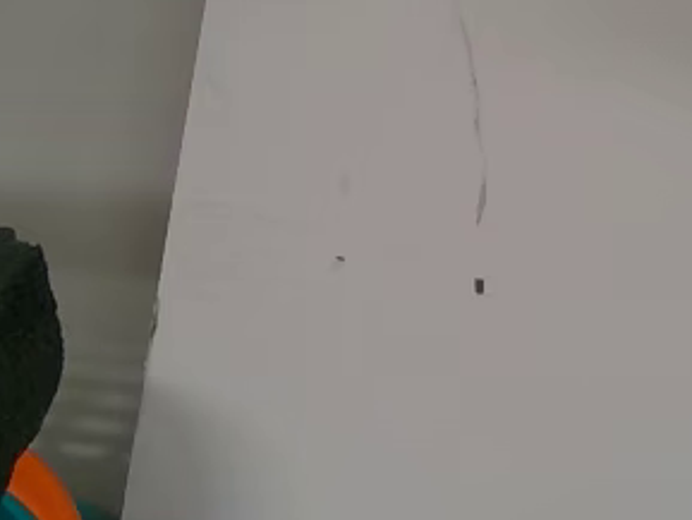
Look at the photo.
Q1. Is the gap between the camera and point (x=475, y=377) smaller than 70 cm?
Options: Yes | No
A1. Yes

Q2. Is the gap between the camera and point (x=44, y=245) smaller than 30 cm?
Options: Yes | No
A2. No

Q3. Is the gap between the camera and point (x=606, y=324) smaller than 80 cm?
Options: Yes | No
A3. Yes

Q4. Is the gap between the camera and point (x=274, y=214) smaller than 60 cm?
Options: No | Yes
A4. Yes

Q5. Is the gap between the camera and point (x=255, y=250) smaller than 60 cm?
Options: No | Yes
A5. Yes

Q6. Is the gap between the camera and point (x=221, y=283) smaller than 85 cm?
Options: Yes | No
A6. Yes

